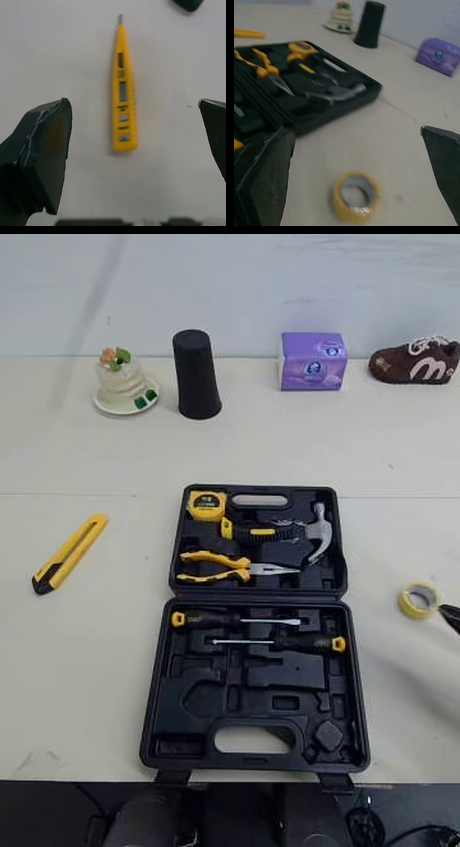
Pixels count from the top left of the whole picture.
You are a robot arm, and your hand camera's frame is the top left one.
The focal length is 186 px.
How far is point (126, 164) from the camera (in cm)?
12.3
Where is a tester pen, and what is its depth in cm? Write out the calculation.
Position in the image: (123, 94)
Edges: (111, 83), (133, 82)
Apparent size = sqrt((133 - 111)**2 + (83 - 82)**2) = 22 px
Actual size ~ 1.7 cm
Distance = focal length * actual size / apparent size = 186 * 1.7 / 22 = 14.4 cm
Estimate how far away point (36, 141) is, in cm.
6.1
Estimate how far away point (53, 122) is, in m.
0.072
